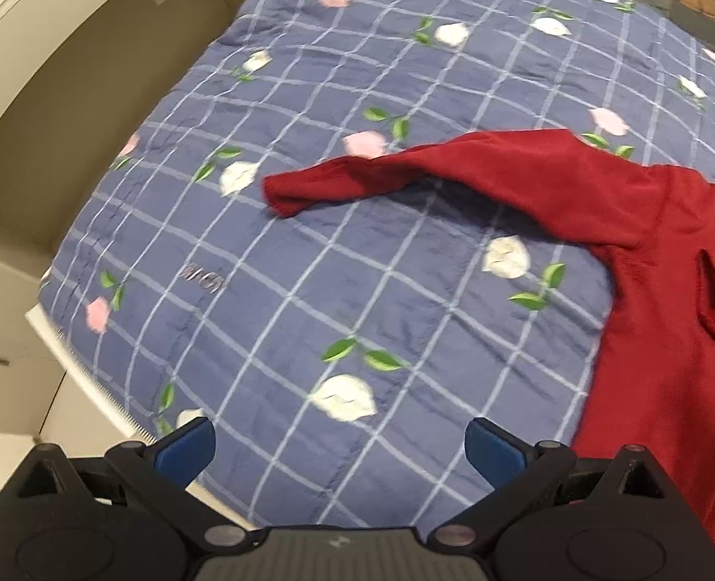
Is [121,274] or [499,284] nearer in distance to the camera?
[499,284]

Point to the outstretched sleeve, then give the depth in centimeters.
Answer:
(416,171), 35.0 centimeters

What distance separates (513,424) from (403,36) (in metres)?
0.506

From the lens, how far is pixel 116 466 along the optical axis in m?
0.073

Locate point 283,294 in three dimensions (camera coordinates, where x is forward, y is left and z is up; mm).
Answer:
(348, 66, -4)

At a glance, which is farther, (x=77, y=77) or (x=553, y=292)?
(x=77, y=77)

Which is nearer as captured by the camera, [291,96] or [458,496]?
[458,496]

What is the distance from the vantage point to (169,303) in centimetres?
36.2

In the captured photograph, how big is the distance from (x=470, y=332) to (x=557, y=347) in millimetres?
78

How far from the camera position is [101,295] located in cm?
38.3

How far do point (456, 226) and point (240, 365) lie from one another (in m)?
0.232

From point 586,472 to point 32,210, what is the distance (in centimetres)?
167.6

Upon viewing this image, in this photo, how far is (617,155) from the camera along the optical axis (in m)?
0.360

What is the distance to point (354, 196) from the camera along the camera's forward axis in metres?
0.376

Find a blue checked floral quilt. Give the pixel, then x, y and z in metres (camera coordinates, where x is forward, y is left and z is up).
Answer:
(337, 277), at (0.350, 0.018, 0.012)

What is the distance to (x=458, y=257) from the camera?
0.340 m

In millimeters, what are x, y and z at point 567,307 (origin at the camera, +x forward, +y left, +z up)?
(307, -183, -11)

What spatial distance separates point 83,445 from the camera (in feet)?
2.891

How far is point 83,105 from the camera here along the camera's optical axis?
108.8cm
